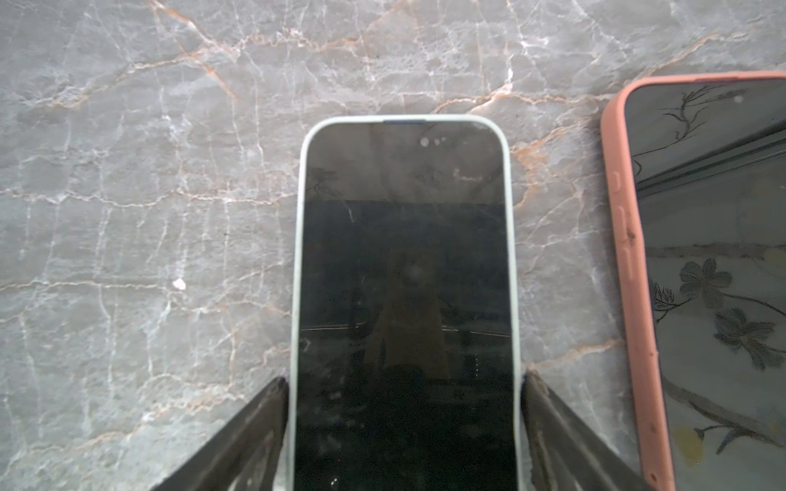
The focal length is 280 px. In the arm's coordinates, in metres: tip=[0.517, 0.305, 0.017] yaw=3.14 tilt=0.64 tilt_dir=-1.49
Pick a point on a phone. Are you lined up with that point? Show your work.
Phone: pixel (405, 413)
Where the gripper would land if it went straight down: (400, 394)
Offset right in the picture ≈ 0.002 m
Offset up in the picture ≈ -0.003 m
Picture right, in the arm's axes = (cos(yaw), sin(yaw)) = (cos(3.14), sin(3.14)) = (-1.000, 0.002)
Picture up, in the arm's axes = (-sin(yaw), cos(yaw)) = (-0.002, -1.000)
Move = offset right · picture right + offset up · picture up = 0.002 · (-1.000, 0.002) + (-0.003) · (-0.002, -1.000) = (-0.002, 0.003) m
Target = tip + move = (0.517, 0.305) + (-0.002, 0.003) = (0.515, 0.308) m
Length of the move = √((-0.002)² + 0.003²) = 0.004 m
Lined up (within 0.02 m)? 0.004 < 0.02, so yes
